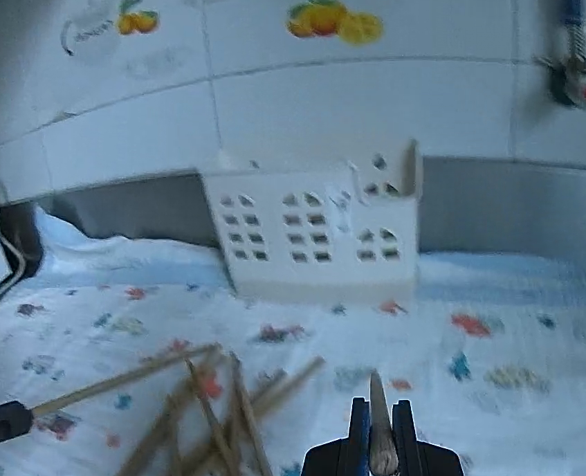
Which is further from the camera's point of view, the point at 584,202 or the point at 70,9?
the point at 70,9

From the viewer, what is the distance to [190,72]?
1.551 ft

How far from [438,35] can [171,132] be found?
0.330m

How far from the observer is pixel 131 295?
48.8cm

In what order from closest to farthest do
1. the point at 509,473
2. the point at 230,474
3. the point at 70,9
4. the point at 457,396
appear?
1. the point at 509,473
2. the point at 230,474
3. the point at 457,396
4. the point at 70,9

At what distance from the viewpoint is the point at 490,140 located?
405mm

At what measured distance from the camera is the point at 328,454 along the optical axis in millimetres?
89

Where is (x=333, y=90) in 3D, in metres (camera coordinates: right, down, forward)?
(0.037, -0.159, 0.437)

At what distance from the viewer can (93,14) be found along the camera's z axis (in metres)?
0.470

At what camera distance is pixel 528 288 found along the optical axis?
37.6 centimetres

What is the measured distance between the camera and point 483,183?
403mm

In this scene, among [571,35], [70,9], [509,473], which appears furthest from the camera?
[70,9]

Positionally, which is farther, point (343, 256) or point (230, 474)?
point (343, 256)

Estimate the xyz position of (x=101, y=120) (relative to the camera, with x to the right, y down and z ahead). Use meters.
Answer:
(-0.269, -0.168, 0.536)

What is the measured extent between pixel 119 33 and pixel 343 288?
42.6 cm

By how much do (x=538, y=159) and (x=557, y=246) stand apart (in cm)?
9.9

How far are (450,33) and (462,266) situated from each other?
0.246m

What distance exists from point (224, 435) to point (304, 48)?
1.227 feet

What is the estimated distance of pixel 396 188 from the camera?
39.2cm

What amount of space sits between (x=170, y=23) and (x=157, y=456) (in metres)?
0.451

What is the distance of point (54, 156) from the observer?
1.926ft

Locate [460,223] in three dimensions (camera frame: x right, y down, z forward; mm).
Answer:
(176, -19, 429)

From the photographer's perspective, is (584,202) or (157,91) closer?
(584,202)
